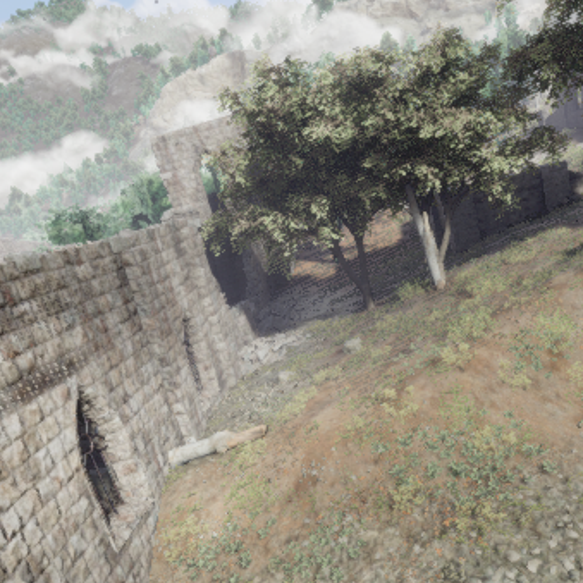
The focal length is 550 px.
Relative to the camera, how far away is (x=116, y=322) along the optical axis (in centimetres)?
1403

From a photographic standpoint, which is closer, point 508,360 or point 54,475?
point 54,475

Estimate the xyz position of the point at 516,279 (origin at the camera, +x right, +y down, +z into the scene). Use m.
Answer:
(7.67, -0.35, 18.31)

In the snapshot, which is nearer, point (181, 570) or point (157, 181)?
point (181, 570)

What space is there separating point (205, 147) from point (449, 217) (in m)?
19.0

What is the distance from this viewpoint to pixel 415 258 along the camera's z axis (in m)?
30.9

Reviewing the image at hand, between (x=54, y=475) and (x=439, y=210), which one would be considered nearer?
(x=54, y=475)

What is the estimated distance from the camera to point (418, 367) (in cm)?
1435

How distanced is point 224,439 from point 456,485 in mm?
5965

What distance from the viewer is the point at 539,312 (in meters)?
14.9

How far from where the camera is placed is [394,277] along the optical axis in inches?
1141

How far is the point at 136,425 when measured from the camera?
1327 cm

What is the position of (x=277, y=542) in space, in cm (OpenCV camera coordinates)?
(-29, 540, 1121)

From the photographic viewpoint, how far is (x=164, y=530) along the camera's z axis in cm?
1246

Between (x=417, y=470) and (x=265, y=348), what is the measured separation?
40.5ft

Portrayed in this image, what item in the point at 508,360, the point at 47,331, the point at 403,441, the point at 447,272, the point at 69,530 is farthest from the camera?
the point at 447,272

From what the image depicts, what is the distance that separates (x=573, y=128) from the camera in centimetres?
5383

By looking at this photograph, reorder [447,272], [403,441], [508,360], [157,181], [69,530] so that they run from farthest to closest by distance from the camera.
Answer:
[157,181]
[447,272]
[508,360]
[403,441]
[69,530]

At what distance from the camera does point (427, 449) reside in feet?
38.7

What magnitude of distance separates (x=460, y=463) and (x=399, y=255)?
23.0 m

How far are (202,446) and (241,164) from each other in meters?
11.8

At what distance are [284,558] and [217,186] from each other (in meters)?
46.4

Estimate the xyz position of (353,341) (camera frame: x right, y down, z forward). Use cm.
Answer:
(215, 177, 1852)
